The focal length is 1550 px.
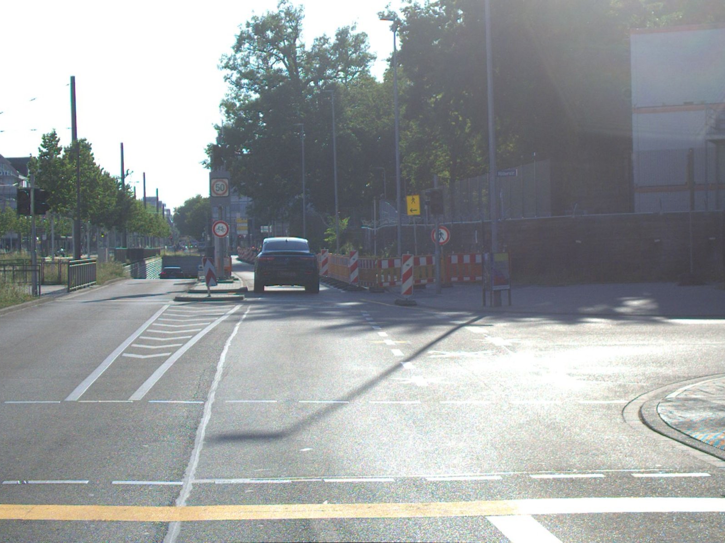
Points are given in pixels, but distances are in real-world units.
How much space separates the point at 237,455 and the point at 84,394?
4.78 m

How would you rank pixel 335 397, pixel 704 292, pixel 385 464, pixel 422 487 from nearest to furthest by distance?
pixel 422 487 → pixel 385 464 → pixel 335 397 → pixel 704 292

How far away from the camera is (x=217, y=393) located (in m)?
16.0

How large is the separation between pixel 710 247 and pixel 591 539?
133ft

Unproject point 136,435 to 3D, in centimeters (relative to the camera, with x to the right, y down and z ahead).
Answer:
(-183, 132, 1255)

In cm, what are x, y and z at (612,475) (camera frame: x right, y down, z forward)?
(173, 140, 1077)

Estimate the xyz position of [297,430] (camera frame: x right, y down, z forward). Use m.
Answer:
(-0.54, 1.32, 12.92)

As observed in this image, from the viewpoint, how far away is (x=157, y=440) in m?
12.3

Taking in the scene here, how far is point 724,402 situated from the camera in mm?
15018

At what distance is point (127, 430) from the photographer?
1279 centimetres

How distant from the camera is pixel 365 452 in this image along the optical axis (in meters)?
11.7

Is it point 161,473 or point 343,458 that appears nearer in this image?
point 161,473

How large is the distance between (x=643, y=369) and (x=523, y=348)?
3.22 m

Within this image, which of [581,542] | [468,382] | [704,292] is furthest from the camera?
[704,292]

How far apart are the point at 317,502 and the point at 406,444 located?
8.99 ft

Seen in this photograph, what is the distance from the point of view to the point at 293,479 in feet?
34.5

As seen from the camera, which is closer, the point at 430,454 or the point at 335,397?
the point at 430,454

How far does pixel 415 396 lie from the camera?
52.9 feet

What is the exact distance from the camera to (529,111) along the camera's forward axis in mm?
75716

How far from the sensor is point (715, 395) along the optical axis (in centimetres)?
1588

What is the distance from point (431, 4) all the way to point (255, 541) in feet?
226

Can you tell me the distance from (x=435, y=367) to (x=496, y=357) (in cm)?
178

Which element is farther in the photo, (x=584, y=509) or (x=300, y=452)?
(x=300, y=452)
